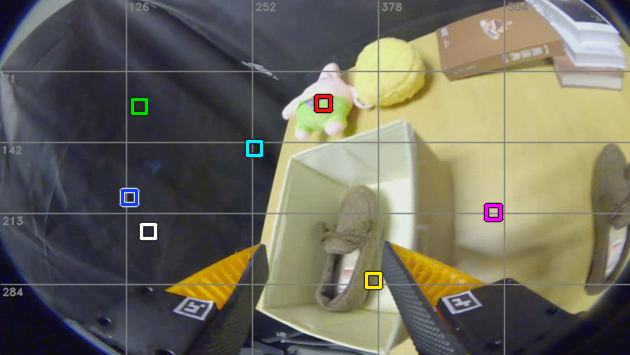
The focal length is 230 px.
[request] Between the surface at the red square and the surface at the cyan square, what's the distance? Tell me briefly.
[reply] Somewhere around 20.7 in.
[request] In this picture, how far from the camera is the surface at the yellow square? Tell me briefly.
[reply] About 13.6 in from the camera.
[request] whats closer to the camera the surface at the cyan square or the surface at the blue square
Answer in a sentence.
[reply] It looks like the surface at the blue square is nearer.
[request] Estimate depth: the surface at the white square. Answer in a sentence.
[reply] The surface at the white square sits about 24.1 in away.
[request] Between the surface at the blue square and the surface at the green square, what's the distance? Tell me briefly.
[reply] Estimated: 14.3 in.
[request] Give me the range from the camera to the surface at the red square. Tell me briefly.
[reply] I'd say 20.9 in.
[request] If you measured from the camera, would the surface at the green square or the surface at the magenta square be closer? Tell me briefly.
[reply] Looks like the surface at the magenta square.
